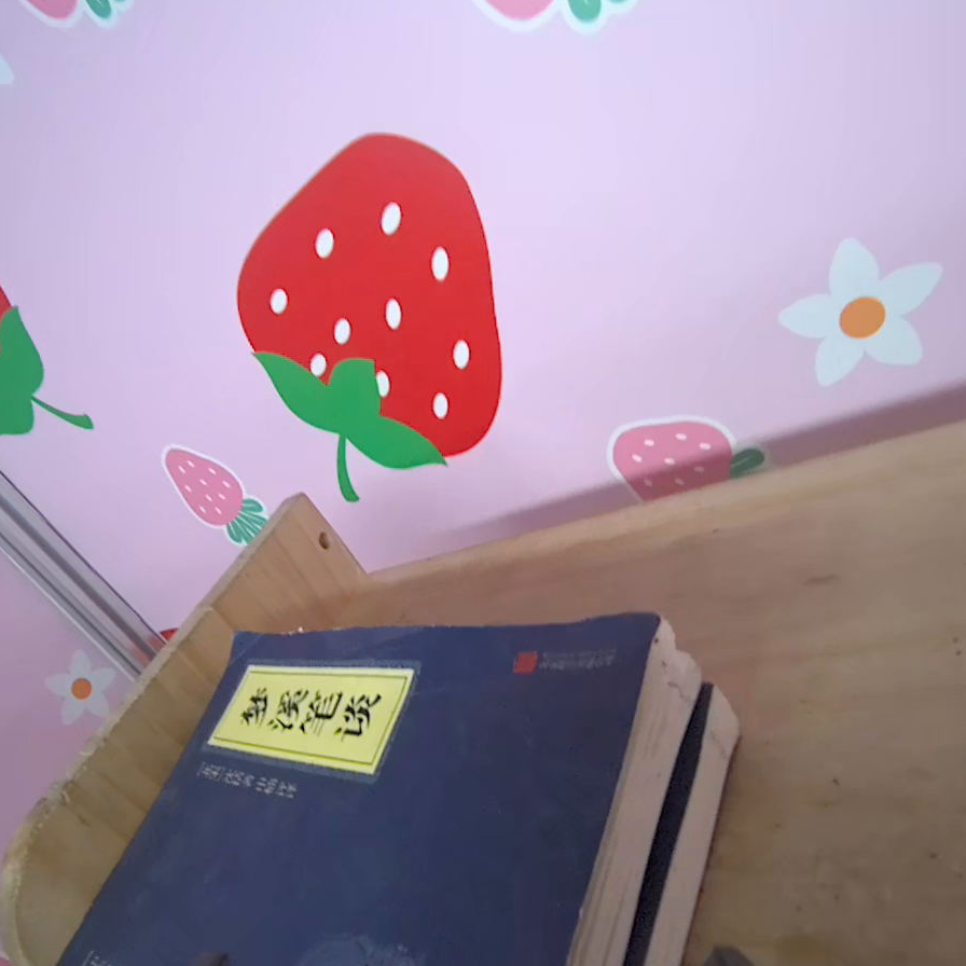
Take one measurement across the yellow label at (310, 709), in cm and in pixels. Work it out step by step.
Actual size ≈ 2.9 cm
Edges: (300, 762), (318, 667)
Size in pixels = sqrt((318 - 300)^2 + (762 - 667)^2) = 97 px
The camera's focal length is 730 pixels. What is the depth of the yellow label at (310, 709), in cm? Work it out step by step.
Depth = focal length * actual size / size in pixels = 730 * 2.9 / 97 = 21.8 cm
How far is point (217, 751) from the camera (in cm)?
24.8
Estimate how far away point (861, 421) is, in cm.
36.1
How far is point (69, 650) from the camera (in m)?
0.67
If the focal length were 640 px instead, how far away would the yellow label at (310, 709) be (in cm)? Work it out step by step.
Depth = focal length * actual size / size in pixels = 640 * 2.9 / 97 = 19.1 cm
